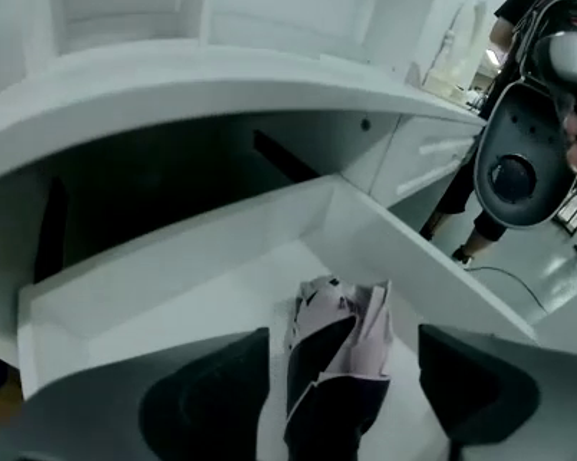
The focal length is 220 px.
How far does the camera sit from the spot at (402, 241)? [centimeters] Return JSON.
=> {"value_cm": 21.2}
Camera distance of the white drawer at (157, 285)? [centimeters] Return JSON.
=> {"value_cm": 21.0}
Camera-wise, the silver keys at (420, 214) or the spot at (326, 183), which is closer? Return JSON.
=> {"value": null}
